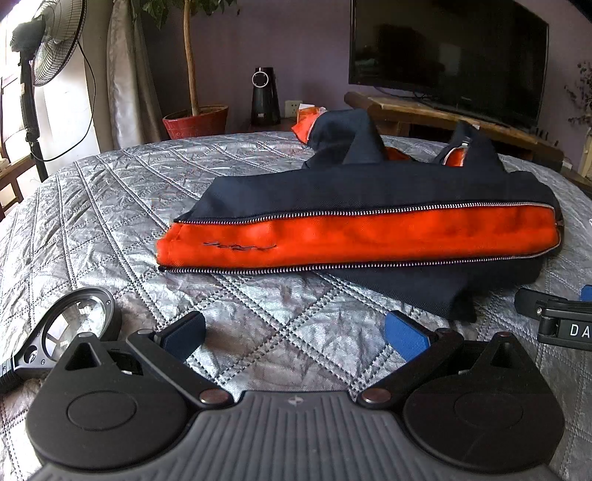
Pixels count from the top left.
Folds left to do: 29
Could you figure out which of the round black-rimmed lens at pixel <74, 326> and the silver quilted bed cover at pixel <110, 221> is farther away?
The silver quilted bed cover
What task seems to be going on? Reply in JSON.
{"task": "handling a dark and orange zipped fabric item, possibly folding or zipping it"}
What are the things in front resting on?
They are resting on a shiny silver quilted cover.
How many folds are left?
29 folds
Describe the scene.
A dark fabric item with a wide orange strip edged by zips lies on a silver quilted cover, with a black gripper in the foreground. A round black-rimmed lens is at the left and a black device is partly visible at the right. Behind are a fan, a potted plant and a large screen.
